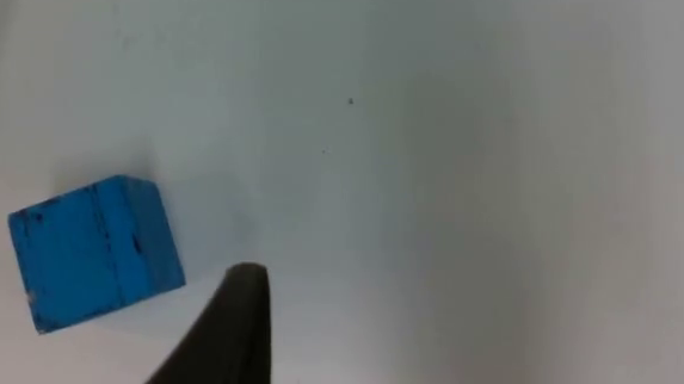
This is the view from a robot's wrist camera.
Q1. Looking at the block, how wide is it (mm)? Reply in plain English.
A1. The real width of the block is roughly 64 mm.

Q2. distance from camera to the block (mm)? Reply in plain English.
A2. The camera sees the block at a depth of 287 mm.

